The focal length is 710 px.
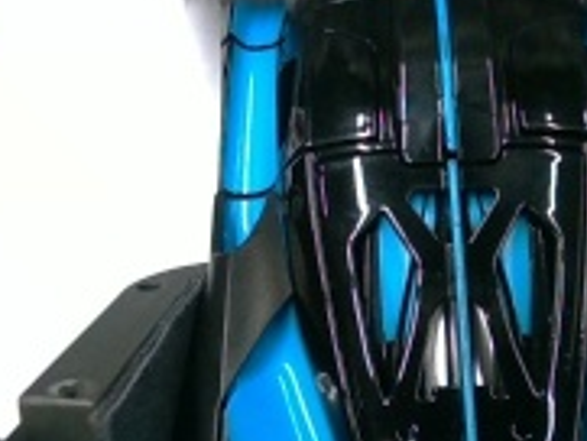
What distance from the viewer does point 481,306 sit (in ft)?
0.239

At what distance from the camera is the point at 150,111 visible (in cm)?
13.9

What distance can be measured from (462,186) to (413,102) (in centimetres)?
1.2

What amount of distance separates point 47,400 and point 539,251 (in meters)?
0.051

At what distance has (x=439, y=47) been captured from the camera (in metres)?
0.083

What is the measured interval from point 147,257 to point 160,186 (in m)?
0.014

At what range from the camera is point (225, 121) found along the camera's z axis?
9.0cm

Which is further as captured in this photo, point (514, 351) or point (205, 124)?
point (205, 124)

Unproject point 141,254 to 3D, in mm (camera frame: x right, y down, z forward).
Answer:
(-26, 6, 125)

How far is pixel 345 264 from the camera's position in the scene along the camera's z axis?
0.250 ft

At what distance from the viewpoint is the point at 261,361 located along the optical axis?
0.245ft

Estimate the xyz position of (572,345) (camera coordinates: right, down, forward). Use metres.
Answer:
(0.029, 0.013, 0.071)

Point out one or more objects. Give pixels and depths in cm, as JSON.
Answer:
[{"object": "car", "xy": [455, 322], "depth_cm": 7.2}]

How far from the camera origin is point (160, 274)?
3.59 inches

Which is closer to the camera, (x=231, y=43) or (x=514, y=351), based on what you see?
(x=514, y=351)

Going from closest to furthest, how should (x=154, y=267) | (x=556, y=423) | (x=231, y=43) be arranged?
1. (x=556, y=423)
2. (x=231, y=43)
3. (x=154, y=267)

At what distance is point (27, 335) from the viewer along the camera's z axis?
121mm
